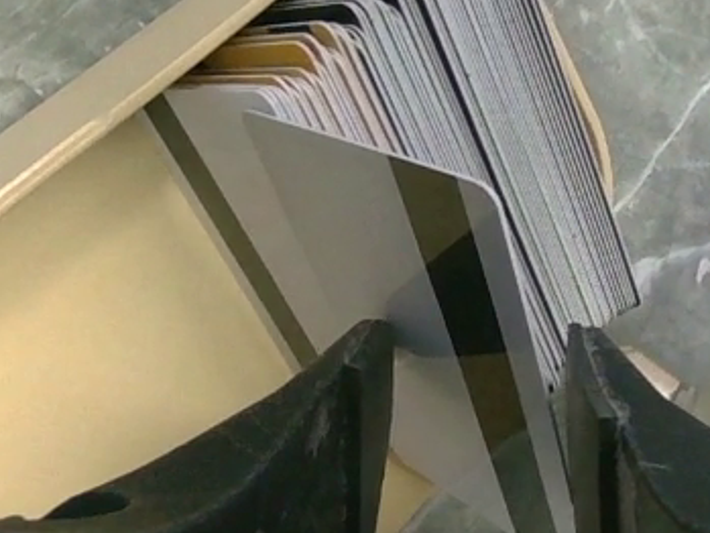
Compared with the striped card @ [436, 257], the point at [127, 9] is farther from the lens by 4.7cm.
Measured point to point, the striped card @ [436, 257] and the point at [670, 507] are 7.0cm apart.
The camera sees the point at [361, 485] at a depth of 12.6cm.
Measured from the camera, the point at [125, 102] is 14.4cm away.
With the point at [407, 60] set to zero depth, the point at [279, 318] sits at 4.0cm.
